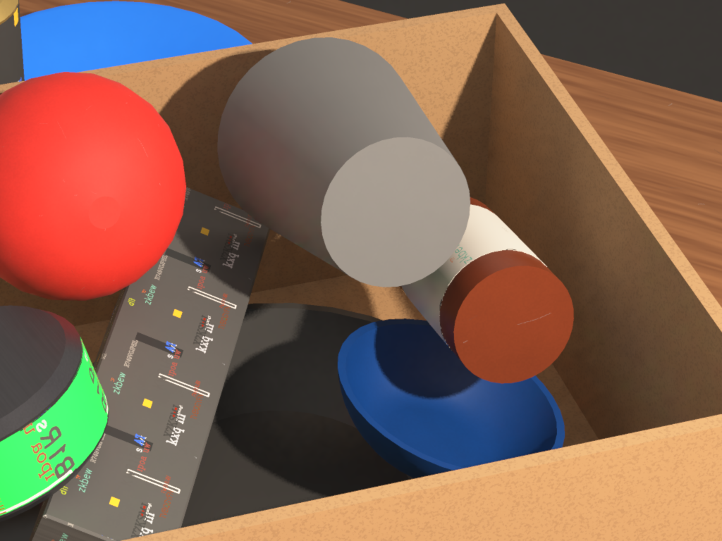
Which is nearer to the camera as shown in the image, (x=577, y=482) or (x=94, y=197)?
(x=577, y=482)

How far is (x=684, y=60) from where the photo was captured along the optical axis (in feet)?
9.781

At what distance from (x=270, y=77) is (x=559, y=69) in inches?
11.68

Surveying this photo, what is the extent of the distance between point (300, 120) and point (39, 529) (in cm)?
17.8

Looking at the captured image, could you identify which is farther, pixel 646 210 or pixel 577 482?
pixel 646 210

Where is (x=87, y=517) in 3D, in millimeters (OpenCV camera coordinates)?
(-88, 79, 839)

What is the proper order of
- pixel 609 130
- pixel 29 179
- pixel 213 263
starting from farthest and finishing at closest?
1. pixel 609 130
2. pixel 213 263
3. pixel 29 179

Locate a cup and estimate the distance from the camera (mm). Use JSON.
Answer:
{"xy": [343, 162], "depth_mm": 885}

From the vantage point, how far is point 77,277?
2.952 ft

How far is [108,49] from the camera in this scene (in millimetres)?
1205

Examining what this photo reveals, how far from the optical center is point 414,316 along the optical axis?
1.061 metres

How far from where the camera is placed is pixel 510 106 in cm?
103.2

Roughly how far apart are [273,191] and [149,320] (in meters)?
0.063

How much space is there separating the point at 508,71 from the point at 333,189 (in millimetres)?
163

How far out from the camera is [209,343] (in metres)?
0.926

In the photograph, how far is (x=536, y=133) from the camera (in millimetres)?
1009

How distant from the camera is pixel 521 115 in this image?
1.021 metres

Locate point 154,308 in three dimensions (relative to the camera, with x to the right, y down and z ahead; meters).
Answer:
(-0.073, 0.014, 0.929)
